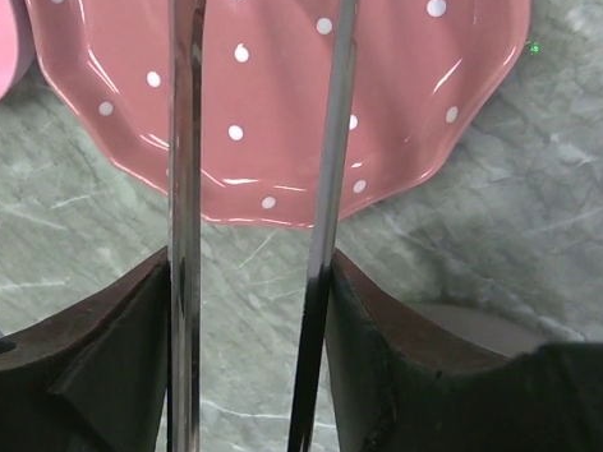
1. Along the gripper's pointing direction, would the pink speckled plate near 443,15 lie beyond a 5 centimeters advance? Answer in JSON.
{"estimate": true}
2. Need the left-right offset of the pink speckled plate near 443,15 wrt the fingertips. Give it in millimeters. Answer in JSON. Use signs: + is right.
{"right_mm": 66}
